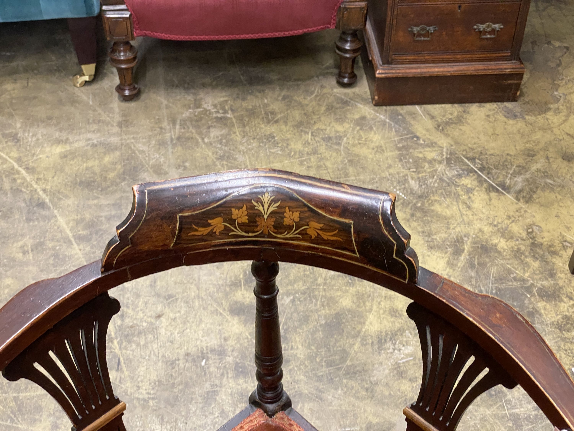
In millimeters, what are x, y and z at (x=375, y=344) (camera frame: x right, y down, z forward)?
(242, 354, 1662)

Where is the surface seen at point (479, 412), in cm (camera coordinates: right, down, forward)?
(48, 49, 151)

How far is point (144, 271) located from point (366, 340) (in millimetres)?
1080

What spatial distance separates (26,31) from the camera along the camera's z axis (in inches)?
113

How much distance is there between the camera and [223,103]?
2455mm

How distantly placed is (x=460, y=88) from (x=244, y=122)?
879 mm

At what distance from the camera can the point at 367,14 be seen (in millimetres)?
2398

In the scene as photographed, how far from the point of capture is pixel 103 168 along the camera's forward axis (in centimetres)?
217

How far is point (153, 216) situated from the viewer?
0.65m

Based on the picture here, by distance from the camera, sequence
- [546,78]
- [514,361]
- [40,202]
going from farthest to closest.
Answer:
[546,78] → [40,202] → [514,361]

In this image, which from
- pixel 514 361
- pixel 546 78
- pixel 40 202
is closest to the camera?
pixel 514 361

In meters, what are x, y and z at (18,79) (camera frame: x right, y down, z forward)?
(-1.14, -0.58, 2.57)

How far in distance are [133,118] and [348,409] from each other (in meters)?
1.43

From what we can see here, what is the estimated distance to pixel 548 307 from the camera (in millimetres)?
1732

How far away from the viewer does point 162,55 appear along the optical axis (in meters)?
2.73

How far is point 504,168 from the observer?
219 cm

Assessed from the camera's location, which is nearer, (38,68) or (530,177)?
(530,177)

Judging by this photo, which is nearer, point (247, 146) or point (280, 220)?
point (280, 220)

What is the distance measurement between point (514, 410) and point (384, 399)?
1.05 feet

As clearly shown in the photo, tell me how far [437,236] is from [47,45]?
1.98 meters

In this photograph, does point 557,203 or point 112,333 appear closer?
point 112,333

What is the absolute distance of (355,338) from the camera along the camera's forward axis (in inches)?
66.0

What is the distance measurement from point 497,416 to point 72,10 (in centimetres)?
200
